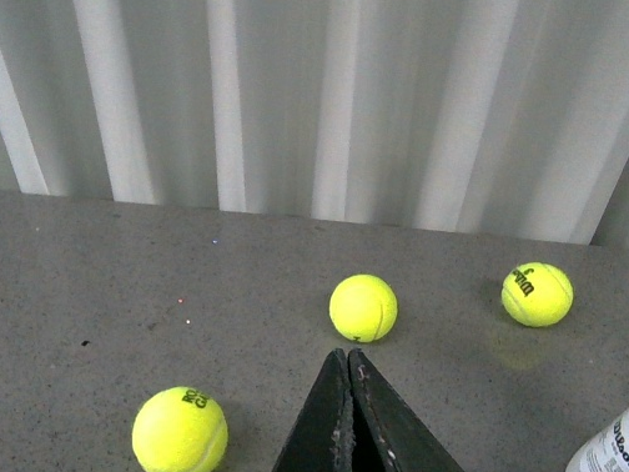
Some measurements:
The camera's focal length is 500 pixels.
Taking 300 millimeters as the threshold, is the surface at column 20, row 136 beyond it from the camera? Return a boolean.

True

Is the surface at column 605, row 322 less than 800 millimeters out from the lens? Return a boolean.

True

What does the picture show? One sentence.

Three yellow tennis balls lie on a dark grey speckled surface in front of a pale curtain, with a dark gripper at the bottom and part of a white object with lettering at the lower right.

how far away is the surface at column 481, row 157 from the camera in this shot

643 millimeters

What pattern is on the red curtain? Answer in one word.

Grey

